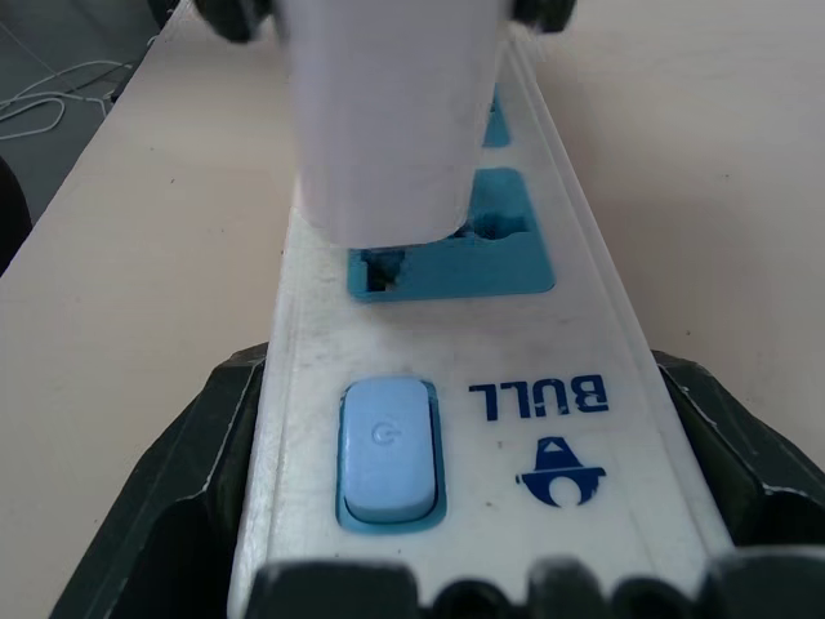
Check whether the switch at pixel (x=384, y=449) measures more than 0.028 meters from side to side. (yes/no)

no

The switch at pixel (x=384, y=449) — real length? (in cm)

1.9

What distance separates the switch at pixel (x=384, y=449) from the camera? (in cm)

6.5

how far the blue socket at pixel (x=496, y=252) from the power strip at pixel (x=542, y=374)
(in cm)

2.3

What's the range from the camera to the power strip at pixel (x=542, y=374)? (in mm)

72

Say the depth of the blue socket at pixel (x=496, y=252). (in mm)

85

